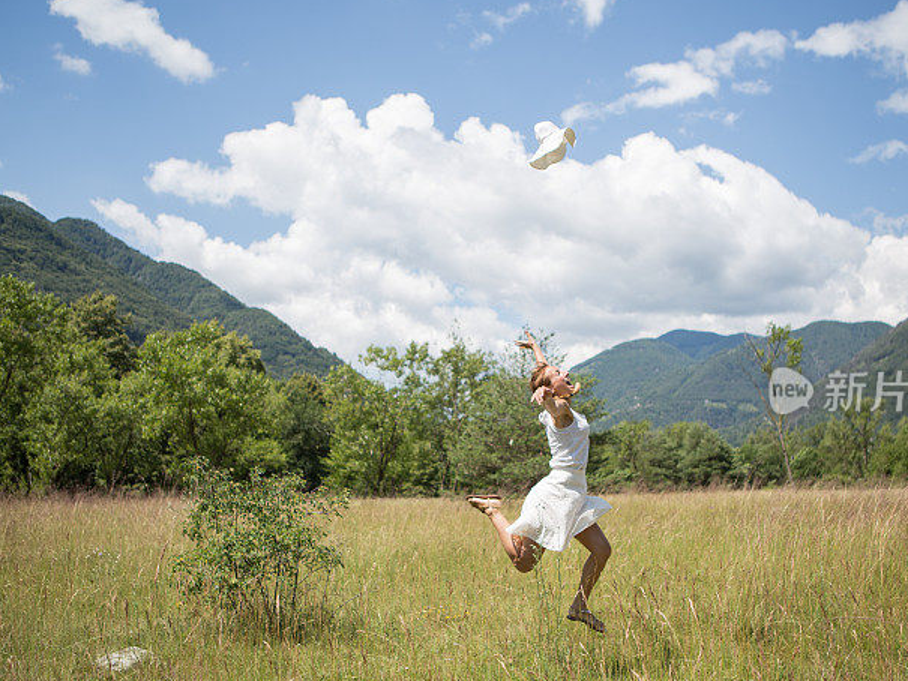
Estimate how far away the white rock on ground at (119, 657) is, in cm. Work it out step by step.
Opposite edges: (98, 667), (148, 650)
Physical size ≈ 35.9 cm
Apparent size = √((148 - 98)² + (667 - 650)²) = 53 px
Focal length ≈ 560 px
Distance = focal length × physical size / apparent size = 560 × 35.9 / 53 = 379.3 cm
